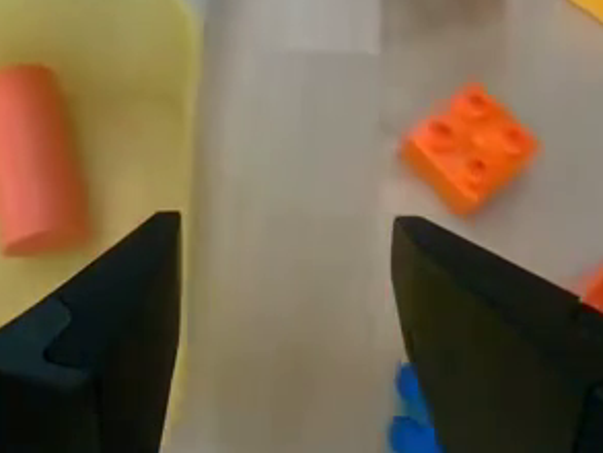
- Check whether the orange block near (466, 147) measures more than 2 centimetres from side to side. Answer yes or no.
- Yes.
